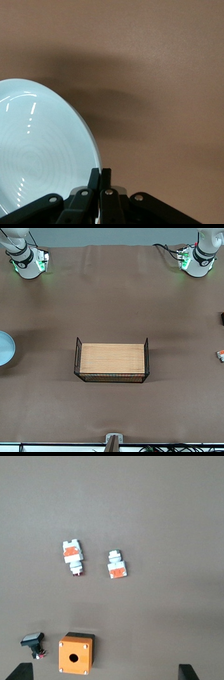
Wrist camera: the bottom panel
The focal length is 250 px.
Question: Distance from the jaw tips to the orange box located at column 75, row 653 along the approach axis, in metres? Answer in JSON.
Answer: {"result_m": 0.391}

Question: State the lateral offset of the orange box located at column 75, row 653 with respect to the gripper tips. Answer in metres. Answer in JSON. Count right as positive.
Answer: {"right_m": -0.095}

